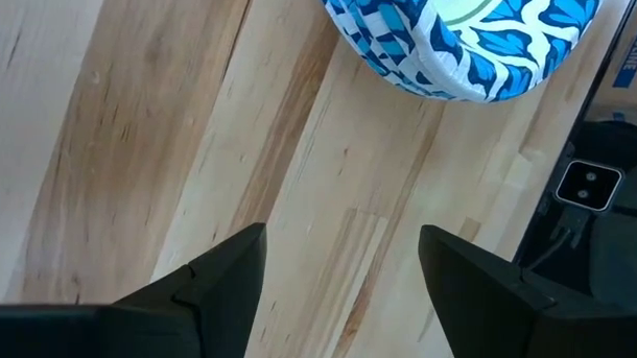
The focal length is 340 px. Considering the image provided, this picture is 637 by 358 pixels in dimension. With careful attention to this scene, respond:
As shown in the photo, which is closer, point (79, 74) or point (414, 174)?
point (79, 74)

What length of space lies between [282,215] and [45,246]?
0.307ft

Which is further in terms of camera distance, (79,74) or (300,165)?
(300,165)

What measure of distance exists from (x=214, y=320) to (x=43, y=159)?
88mm

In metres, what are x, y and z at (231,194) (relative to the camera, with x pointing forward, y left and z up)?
(0.150, 0.039, -0.007)

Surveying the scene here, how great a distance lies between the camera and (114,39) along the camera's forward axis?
110mm

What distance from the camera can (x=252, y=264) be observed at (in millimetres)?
88

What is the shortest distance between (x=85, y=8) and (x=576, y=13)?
216 mm

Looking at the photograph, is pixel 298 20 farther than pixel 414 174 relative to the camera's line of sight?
No

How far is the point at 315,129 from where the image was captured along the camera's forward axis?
16.6cm

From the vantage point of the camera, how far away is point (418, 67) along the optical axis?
0.113 meters

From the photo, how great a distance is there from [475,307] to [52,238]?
0.440 ft

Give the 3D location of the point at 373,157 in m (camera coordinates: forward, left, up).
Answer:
(0.194, -0.031, 0.012)

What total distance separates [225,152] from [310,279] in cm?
9.2

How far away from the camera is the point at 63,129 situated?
0.109 metres

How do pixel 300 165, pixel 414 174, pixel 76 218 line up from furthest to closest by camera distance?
pixel 414 174 > pixel 300 165 > pixel 76 218

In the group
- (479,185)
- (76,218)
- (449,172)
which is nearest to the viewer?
(76,218)

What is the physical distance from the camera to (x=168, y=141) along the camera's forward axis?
0.422 ft

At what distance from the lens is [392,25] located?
10.0 centimetres

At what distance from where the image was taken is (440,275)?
92mm

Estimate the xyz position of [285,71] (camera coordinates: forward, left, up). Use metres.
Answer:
(0.148, 0.014, 0.047)

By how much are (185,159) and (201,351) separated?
0.089 meters

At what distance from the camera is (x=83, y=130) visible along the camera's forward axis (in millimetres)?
112
